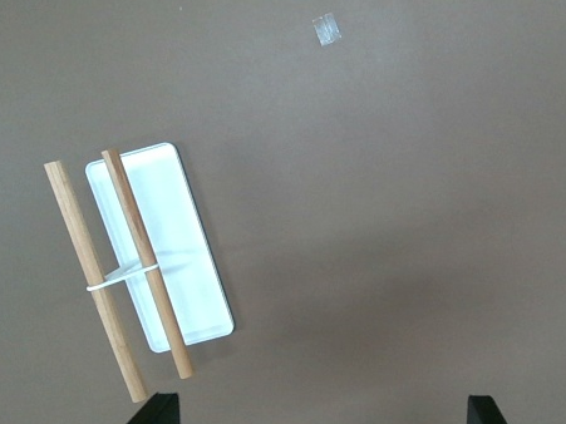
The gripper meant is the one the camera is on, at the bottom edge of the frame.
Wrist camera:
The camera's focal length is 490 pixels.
Query: How far to the side of the end effector does the wooden rod @ <58, 177> lie?
A: right 10 inches
B: left 10 inches
Result: B
Query: Tell me how far into the scene the wooden rod @ <58, 177> sits, measured from the camera.
A: 10 inches
B: 6 inches
C: 17 inches
Result: C
